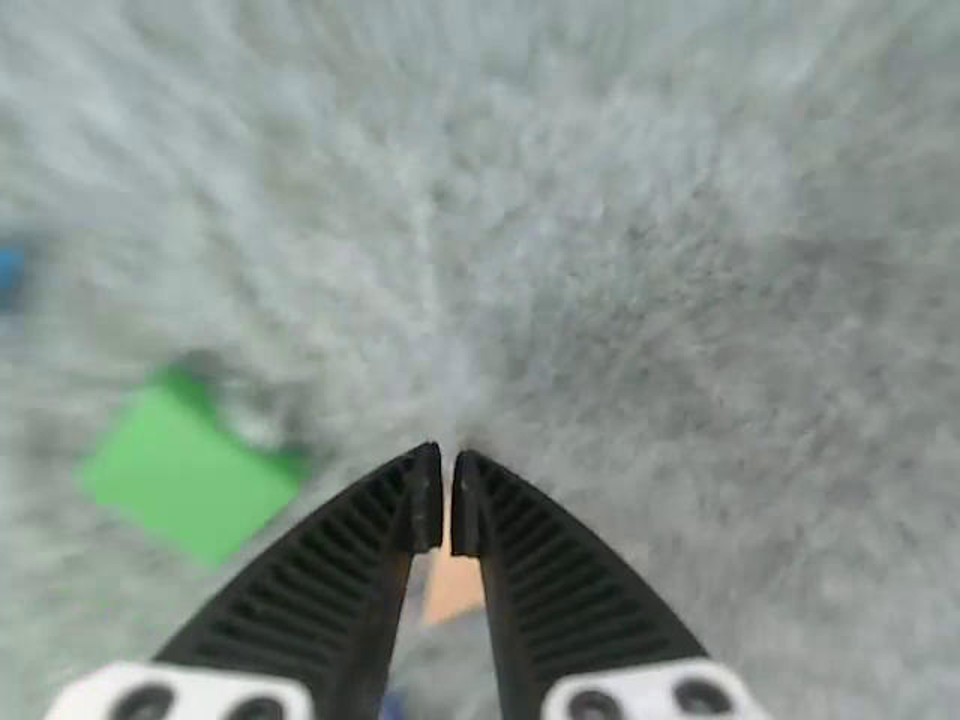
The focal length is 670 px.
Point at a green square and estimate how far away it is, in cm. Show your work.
Location: (182, 473)
Edges: (119, 421), (264, 524)
Apparent size = √((264 - 119)² + (524 - 421)²) = 178 px
Actual size ≈ 3.6 cm
Distance from the camera = focal length × actual size / apparent size = 670 × 3.6 / 178 = 13.6 cm
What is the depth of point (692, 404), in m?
0.142
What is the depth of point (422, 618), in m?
0.166
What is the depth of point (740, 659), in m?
0.172
